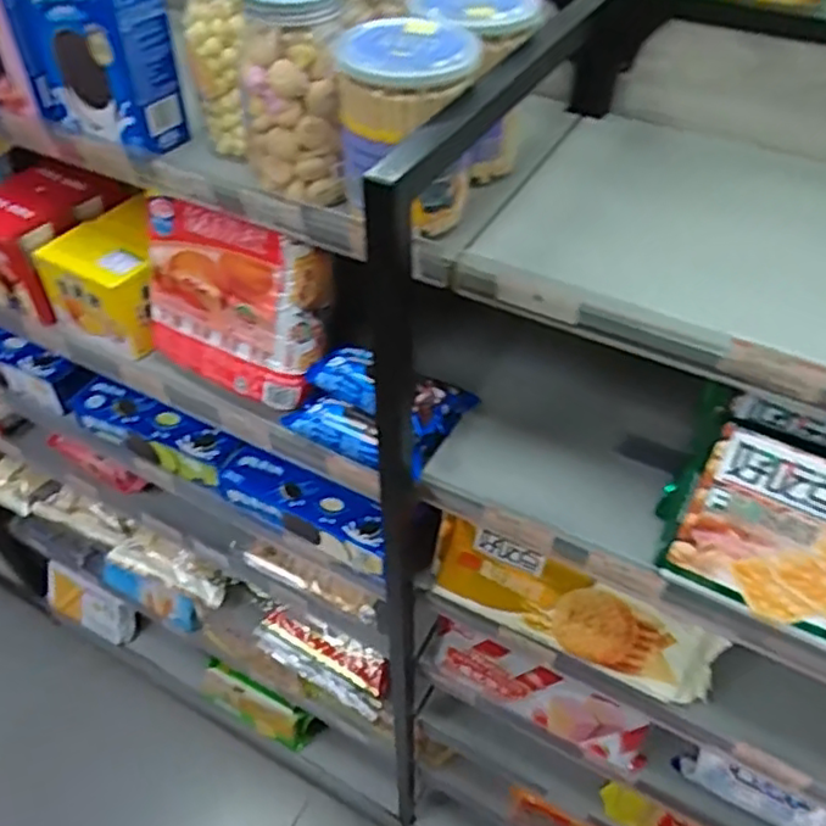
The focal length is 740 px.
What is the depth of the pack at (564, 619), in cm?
64.8
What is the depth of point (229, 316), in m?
0.580
